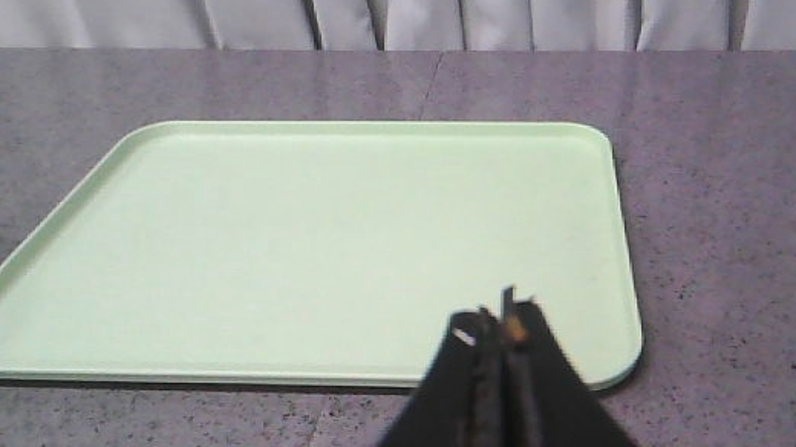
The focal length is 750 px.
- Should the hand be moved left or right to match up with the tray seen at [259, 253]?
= left
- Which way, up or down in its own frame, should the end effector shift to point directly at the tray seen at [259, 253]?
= down
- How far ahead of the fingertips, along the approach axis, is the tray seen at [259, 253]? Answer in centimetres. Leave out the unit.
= 32.4
